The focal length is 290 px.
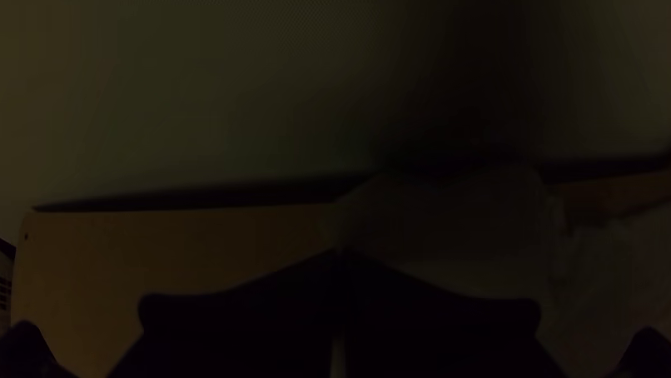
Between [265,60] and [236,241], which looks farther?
[236,241]

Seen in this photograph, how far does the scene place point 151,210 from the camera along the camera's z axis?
0.203 metres

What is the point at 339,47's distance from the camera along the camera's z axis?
4.77 inches

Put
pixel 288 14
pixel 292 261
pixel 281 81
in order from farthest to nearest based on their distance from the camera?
pixel 292 261, pixel 281 81, pixel 288 14

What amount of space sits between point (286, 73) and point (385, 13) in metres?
0.055

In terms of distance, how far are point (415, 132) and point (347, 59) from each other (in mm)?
70

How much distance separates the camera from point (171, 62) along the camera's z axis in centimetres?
11.6

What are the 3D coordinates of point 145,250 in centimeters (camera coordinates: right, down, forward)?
(-14.9, 4.9, 18.6)

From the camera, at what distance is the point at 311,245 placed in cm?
18.9

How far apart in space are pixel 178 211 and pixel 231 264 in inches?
2.53

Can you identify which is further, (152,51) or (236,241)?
(236,241)

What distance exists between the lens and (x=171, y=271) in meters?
0.179

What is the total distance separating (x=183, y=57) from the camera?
115 millimetres

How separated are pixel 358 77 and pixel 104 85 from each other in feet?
0.471

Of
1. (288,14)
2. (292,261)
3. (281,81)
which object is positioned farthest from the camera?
(292,261)

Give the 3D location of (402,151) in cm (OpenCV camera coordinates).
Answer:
(4.5, -2.5, 18.8)

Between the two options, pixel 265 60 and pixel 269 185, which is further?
pixel 269 185

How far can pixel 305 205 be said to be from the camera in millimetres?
204

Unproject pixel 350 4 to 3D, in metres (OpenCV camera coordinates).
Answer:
(0.006, -0.077, 0.103)

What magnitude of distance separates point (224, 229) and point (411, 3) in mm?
182

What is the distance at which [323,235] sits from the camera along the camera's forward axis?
0.192m

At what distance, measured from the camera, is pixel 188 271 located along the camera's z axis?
180 mm

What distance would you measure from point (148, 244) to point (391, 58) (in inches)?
8.38
